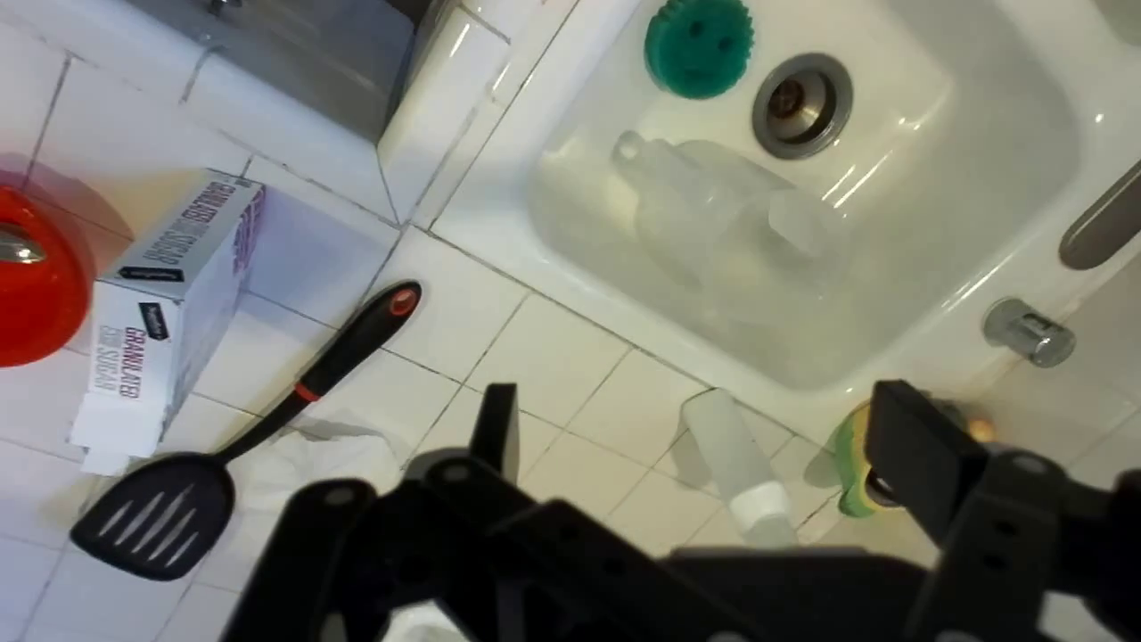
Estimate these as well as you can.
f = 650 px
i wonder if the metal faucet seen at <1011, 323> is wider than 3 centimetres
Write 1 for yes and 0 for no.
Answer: 1
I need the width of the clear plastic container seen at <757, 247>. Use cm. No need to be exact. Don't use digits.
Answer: thirteen centimetres
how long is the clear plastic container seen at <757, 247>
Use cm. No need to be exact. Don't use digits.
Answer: twenty-seven centimetres
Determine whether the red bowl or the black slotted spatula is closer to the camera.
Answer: the red bowl
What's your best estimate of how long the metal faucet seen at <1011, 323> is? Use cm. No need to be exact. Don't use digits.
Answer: nine centimetres
